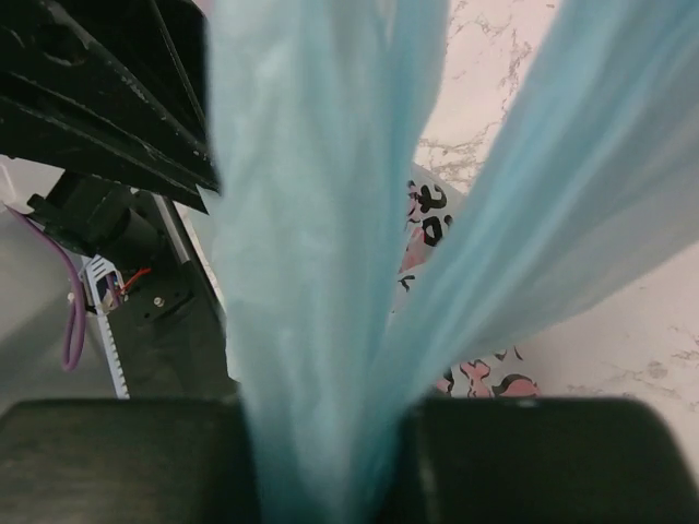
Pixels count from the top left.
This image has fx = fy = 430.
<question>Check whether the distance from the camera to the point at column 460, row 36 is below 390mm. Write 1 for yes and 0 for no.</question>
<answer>0</answer>
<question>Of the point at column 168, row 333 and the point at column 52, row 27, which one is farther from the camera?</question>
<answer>The point at column 168, row 333.</answer>
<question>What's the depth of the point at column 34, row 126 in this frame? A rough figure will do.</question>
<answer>About 100mm.</answer>
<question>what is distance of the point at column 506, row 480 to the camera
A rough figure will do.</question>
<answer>About 34mm.</answer>
